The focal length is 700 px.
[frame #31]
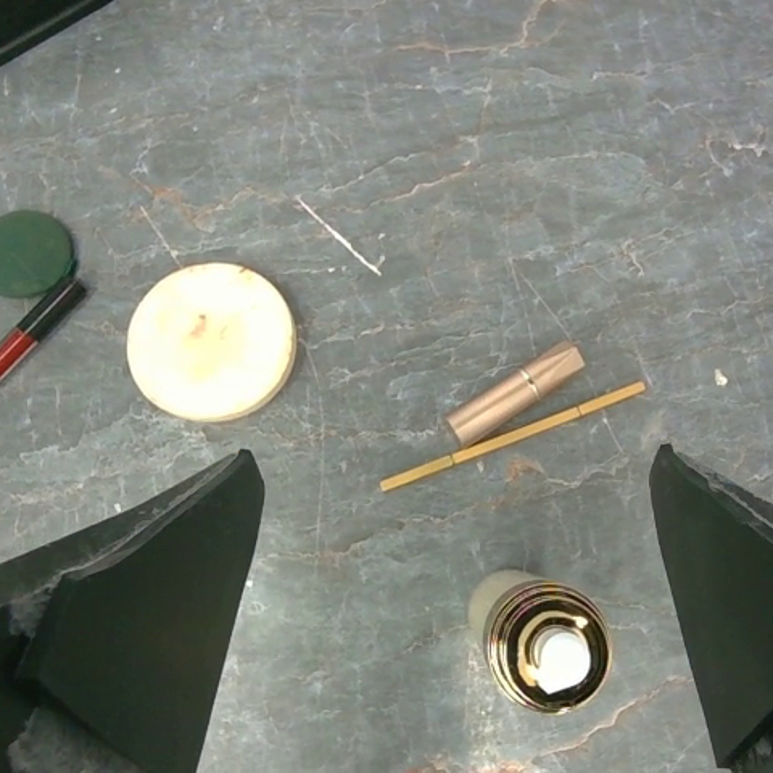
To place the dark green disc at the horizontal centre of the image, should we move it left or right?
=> right
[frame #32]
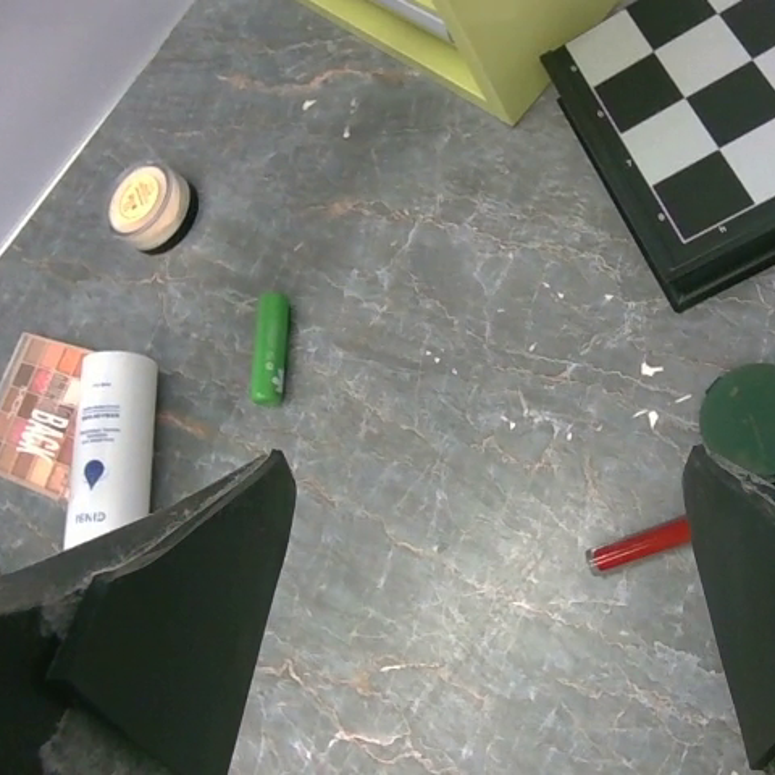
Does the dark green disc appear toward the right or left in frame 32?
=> right
